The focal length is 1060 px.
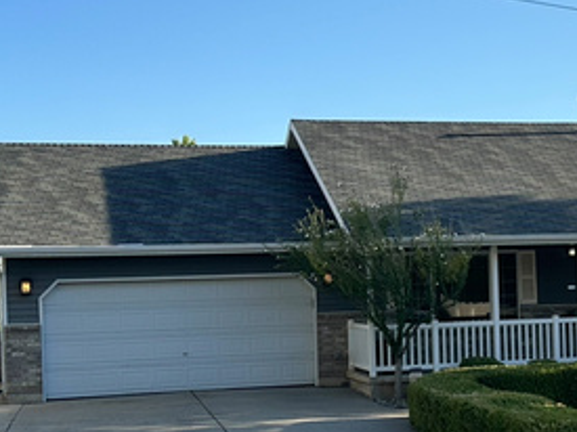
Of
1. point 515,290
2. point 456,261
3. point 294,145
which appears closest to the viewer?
point 456,261

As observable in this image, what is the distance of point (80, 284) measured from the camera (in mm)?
19264

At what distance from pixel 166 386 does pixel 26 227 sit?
3.75m

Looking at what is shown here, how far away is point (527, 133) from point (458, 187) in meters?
4.65

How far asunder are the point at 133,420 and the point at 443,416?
514cm

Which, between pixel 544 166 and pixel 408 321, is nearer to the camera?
pixel 408 321

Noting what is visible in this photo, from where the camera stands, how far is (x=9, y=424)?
51.5 feet

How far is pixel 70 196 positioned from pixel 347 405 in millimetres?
7366

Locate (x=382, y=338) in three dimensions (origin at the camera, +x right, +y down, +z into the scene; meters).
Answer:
(1.59, 2.08, 17.82)

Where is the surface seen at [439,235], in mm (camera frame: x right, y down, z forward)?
(2363, 307, 16483)

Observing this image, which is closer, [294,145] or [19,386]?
[19,386]

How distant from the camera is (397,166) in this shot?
71.6 feet

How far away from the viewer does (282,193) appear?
867 inches

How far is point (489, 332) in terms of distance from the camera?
723 inches

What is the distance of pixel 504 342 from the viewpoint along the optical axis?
18402mm

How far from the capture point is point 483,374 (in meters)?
16.0

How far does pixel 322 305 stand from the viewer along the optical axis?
20126 millimetres

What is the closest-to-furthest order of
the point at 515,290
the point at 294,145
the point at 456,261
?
the point at 456,261 → the point at 515,290 → the point at 294,145

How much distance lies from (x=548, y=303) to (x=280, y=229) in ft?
18.4

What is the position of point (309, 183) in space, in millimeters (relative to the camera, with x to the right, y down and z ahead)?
(460, -680, 22646)

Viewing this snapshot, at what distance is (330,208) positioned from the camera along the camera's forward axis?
2048 cm

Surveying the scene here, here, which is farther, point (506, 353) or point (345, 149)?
point (345, 149)

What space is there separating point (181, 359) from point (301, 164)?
19.9 ft
